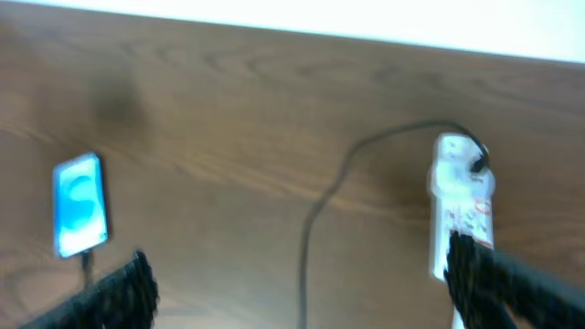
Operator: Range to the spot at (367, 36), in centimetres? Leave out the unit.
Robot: 57.2
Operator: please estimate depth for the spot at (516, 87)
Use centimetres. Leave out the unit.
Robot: 50.0
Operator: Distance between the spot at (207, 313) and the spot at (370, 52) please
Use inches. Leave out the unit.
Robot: 20.2
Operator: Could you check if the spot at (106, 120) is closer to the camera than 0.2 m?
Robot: No.
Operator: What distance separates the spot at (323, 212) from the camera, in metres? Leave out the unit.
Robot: 0.432
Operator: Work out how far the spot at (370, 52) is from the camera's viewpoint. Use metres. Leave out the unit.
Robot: 0.561
